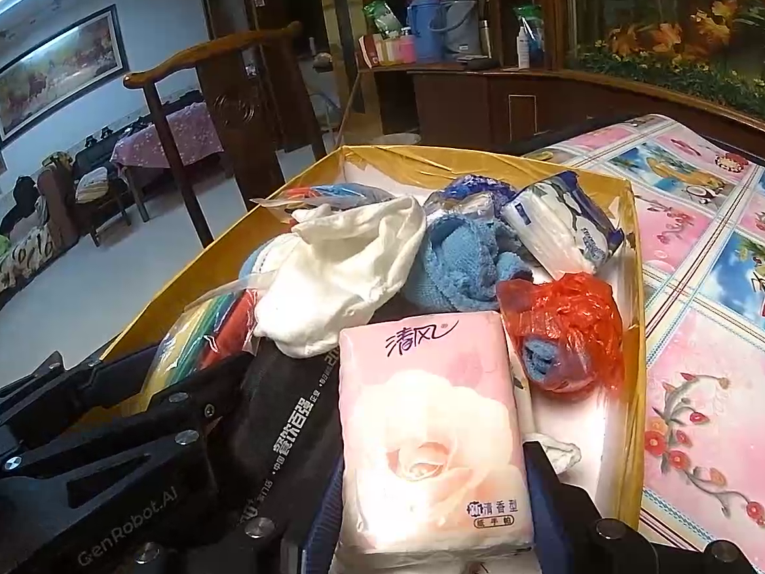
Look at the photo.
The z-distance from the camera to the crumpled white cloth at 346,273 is 154 millimetres.
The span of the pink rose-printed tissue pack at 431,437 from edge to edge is 49 millimetres.
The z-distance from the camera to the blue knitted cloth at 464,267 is 163 millimetres.
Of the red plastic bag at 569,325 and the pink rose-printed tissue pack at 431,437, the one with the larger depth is the red plastic bag.
